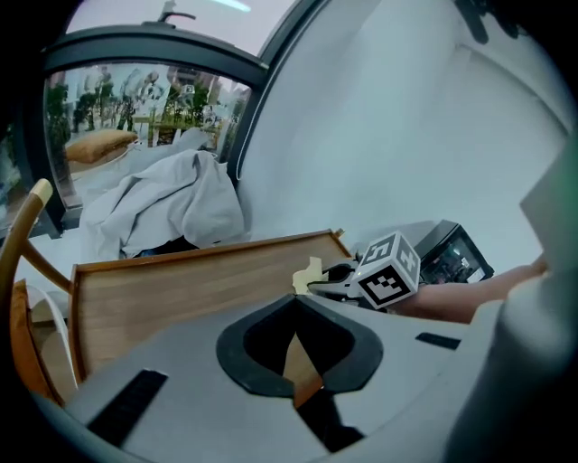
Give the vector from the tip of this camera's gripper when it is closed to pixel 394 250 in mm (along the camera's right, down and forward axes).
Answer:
(118, -28, 33)

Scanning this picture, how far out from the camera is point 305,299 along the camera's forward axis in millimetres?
94

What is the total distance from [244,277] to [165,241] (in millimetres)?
290

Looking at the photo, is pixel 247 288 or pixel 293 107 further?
pixel 293 107

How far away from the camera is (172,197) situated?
1.122ft

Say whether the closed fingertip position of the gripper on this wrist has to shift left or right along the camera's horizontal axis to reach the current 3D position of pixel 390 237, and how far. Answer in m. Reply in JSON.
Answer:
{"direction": "right", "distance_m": 0.138}

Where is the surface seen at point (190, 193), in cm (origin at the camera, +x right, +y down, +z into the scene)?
(-32.1, -11.8, 37.0)

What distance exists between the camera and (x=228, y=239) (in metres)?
0.452

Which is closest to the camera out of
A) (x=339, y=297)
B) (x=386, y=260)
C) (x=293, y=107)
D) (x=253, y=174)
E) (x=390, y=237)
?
(x=386, y=260)

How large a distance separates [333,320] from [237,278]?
205 mm

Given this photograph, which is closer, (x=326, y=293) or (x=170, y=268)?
(x=170, y=268)

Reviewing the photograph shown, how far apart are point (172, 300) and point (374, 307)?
29.5cm

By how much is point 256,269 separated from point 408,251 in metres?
0.259

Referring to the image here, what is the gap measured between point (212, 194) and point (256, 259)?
25.0 centimetres

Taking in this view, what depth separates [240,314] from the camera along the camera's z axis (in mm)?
72

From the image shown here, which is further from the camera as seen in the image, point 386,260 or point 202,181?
point 202,181

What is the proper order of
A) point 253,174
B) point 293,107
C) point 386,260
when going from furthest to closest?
1. point 253,174
2. point 293,107
3. point 386,260

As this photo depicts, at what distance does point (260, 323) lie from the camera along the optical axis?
6.6 centimetres

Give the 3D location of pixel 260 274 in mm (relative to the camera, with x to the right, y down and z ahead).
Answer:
(-59, 87, 256)

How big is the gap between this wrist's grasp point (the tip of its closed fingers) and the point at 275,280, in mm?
166

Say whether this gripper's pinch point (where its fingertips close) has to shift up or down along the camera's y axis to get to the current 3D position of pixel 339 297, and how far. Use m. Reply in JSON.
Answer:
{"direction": "down", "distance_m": 0.064}

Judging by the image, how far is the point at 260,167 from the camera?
18.89 inches

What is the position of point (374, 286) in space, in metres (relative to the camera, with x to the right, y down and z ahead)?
(0.109, 0.074, 0.155)

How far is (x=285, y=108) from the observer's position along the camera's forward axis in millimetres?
346

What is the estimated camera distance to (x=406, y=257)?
0.147m

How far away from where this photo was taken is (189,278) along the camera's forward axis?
18.5cm

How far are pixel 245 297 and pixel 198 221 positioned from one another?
10.59 inches
